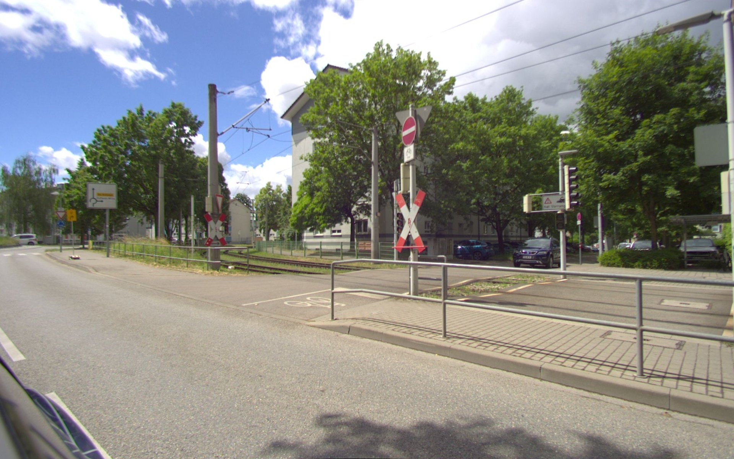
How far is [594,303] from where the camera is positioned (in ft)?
25.1

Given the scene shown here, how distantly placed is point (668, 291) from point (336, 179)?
22.5m

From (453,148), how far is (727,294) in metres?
16.6

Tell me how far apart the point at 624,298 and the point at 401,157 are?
1783 centimetres

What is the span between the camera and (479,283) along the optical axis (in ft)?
37.1

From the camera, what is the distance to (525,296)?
8700 millimetres

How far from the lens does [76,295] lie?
9.66 meters

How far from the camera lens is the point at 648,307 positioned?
7.19 metres

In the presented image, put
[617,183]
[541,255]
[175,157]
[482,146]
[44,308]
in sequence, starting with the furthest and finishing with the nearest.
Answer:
1. [175,157]
2. [482,146]
3. [541,255]
4. [617,183]
5. [44,308]

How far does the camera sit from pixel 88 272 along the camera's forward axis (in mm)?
15512

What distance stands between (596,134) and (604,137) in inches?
54.4

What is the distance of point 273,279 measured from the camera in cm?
1213

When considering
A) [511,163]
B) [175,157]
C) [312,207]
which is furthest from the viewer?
[175,157]

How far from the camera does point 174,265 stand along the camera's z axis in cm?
1772

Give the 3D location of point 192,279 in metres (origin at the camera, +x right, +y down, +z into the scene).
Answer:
(-5.53, 1.65, 12.51)

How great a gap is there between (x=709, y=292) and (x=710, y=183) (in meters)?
10.2

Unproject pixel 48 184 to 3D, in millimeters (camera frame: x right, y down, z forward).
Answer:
(-60424, -8148, 73703)

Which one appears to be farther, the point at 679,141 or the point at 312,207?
the point at 312,207

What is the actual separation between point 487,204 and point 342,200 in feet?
41.7

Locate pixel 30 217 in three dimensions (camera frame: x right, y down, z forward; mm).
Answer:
(-60054, -1896, 69129)

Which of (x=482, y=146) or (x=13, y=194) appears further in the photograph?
(x=13, y=194)

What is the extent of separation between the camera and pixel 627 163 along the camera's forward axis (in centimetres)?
1734

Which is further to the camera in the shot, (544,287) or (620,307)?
(544,287)
